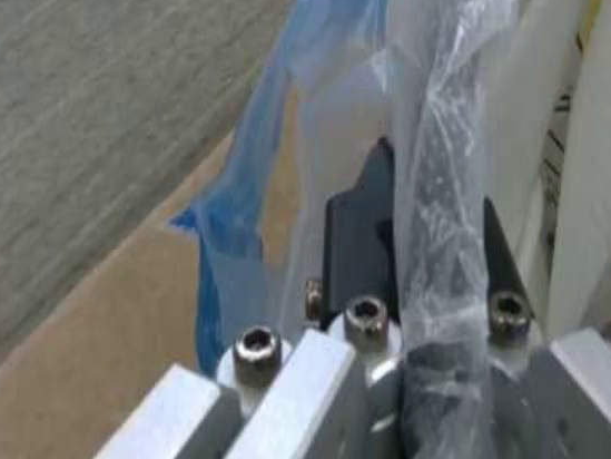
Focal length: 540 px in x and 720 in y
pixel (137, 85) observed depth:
62.4 centimeters
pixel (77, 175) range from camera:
58.3 centimeters
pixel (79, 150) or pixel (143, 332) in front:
Pixel (143, 332)
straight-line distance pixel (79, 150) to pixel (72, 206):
5.3 centimeters
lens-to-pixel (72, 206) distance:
56.8 centimeters
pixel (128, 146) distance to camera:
59.3 centimeters
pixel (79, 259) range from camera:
54.4 centimeters
